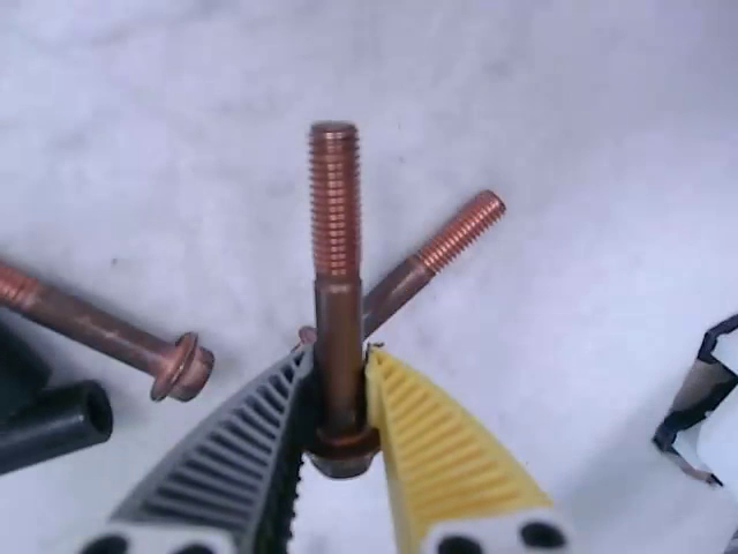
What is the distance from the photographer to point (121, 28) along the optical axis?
0.358 ft

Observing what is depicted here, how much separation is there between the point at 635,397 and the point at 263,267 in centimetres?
16.3

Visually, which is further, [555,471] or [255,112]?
[555,471]

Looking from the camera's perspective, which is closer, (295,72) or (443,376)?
(295,72)

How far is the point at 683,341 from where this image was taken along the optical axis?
202 mm

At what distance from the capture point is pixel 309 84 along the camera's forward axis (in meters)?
0.123

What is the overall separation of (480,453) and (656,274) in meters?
0.121

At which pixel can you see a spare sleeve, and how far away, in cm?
(57,426), 13.3 cm

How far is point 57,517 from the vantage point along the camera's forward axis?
0.176 metres

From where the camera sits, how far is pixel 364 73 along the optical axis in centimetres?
12.5

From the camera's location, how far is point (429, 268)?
0.156 meters

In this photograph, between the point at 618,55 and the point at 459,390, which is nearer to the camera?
the point at 618,55

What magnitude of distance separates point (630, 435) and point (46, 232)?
22.9 cm

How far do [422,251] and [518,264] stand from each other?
34mm

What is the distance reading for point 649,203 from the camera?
0.540 feet

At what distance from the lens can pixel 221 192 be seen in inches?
5.17

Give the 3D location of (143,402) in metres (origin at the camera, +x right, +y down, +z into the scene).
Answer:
(-0.069, 0.037, 0.159)

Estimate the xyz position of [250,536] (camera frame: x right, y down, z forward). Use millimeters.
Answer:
(-17, 37, 76)
